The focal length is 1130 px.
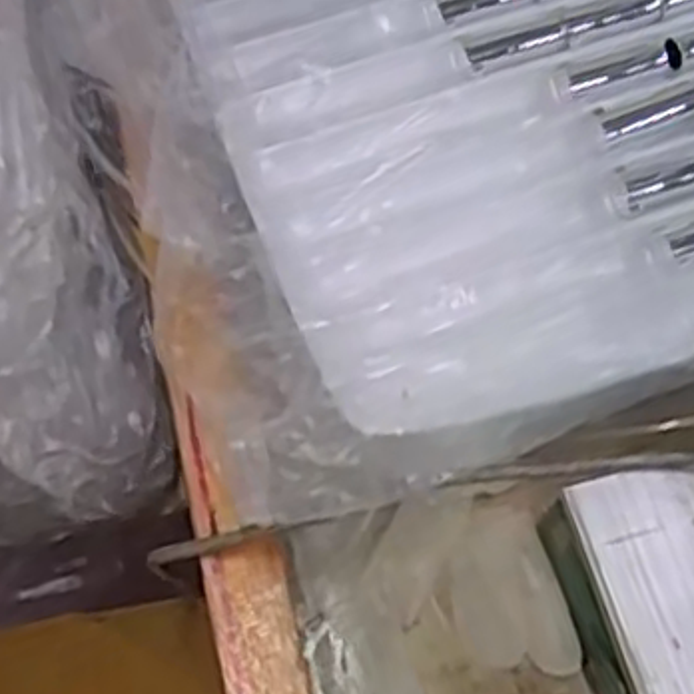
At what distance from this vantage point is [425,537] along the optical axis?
0.431 metres

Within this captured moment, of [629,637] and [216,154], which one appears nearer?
[629,637]

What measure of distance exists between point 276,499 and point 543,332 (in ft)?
0.381

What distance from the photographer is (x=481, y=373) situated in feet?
1.331

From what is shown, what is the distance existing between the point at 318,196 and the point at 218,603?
0.535ft

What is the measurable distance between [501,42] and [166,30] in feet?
0.485

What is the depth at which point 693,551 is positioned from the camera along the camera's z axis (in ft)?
1.259

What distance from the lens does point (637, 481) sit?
1.295 feet

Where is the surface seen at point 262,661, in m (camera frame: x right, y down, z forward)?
(-0.028, 0.105, 0.399)

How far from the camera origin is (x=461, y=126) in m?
0.477

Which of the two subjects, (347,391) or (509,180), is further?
(509,180)

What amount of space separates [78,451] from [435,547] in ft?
0.455

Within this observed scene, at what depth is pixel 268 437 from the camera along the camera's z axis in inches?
15.00

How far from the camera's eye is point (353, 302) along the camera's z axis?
0.442m

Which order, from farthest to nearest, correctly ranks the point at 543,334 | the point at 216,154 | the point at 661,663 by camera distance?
1. the point at 216,154
2. the point at 543,334
3. the point at 661,663

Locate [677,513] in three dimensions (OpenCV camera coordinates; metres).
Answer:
(0.114, 0.058, 0.390)

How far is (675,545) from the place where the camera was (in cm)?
38.5

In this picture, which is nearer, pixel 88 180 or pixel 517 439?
pixel 517 439

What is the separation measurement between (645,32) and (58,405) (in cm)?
29.9

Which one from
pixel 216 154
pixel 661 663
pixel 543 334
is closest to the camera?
pixel 661 663

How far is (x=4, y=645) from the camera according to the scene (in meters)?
0.524

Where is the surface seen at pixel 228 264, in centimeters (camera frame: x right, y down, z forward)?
(-4.4, -3.1, 43.0)

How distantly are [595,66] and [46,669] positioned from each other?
355 millimetres
